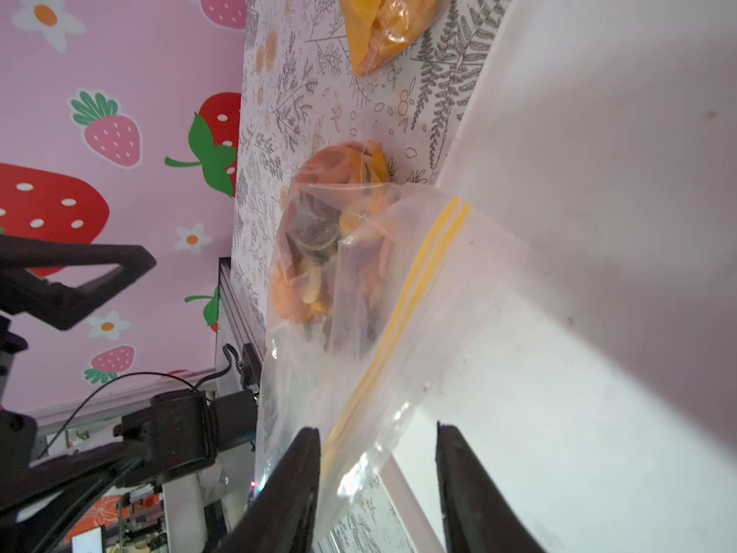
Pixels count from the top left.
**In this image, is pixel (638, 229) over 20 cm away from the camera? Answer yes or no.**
no

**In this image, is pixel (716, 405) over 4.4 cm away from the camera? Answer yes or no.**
yes

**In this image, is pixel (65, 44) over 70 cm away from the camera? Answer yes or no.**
no

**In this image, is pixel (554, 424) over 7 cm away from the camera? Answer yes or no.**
yes

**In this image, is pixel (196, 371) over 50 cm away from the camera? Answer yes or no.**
yes

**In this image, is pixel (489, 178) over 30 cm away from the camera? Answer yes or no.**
no

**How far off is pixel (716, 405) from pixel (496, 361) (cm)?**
6.9 cm

